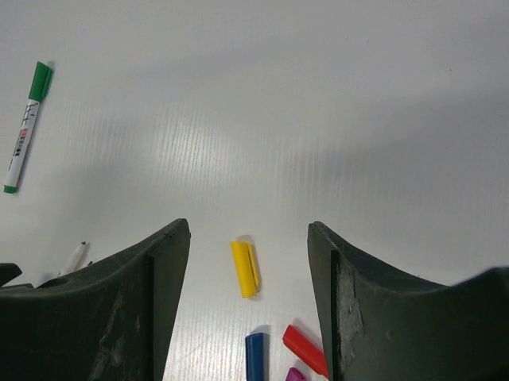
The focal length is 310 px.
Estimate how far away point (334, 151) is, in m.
0.230
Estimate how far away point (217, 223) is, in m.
0.249
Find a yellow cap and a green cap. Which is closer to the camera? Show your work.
Yellow cap: at (241, 249), depth ≈ 23.2 cm
Green cap: at (43, 73), depth ≈ 32.5 cm
Comparison: 23.2 < 32.5
Closer to the camera: yellow cap
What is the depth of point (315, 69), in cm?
24.3
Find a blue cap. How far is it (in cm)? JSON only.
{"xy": [251, 348], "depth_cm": 21.9}
